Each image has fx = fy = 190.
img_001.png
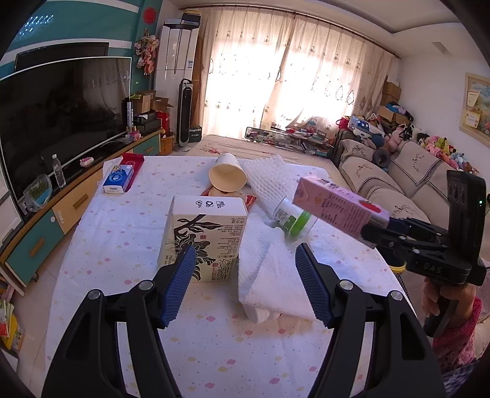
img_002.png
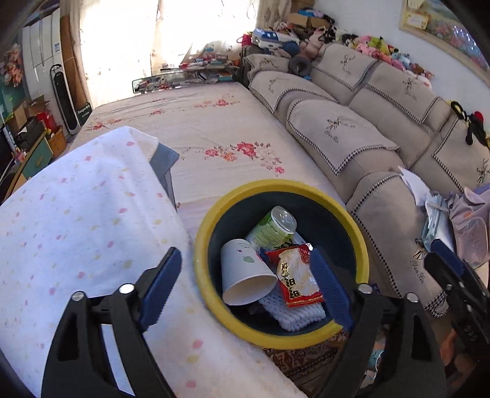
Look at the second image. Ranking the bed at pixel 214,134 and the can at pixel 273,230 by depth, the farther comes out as the bed.
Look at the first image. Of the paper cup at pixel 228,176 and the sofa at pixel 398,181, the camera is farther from the sofa.
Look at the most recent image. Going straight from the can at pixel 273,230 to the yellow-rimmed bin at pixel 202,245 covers 4.5 inches.
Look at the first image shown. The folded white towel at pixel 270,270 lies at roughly 7.9 inches from the camera.
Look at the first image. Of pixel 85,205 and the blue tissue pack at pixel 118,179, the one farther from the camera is pixel 85,205.
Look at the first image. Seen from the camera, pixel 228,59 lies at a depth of 85.9 inches.
